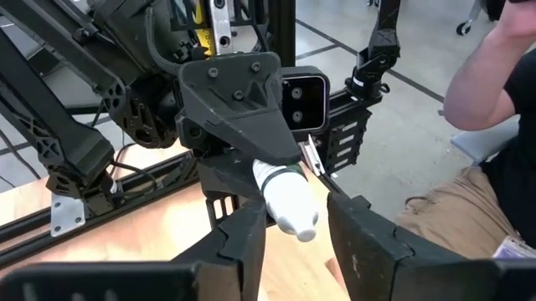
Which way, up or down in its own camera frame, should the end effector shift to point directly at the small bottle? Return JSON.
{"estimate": "up"}
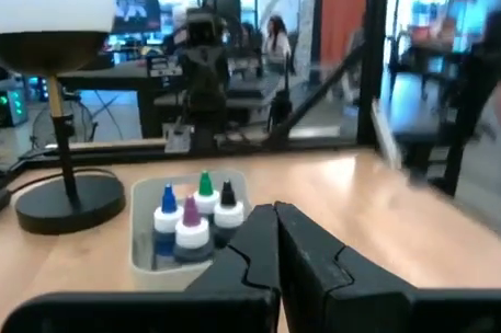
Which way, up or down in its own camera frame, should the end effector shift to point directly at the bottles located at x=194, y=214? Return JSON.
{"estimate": "down"}
